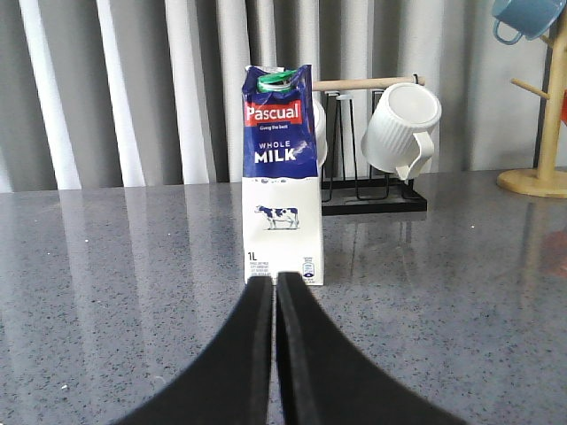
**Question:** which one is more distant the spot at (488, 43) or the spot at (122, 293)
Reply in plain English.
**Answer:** The spot at (488, 43) is farther.

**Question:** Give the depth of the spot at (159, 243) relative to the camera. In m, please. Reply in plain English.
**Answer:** Looks like 0.518 meters.

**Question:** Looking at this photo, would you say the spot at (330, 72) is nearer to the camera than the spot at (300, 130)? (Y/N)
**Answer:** N.

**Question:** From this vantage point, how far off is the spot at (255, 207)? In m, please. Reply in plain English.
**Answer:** Looks like 0.379 meters.

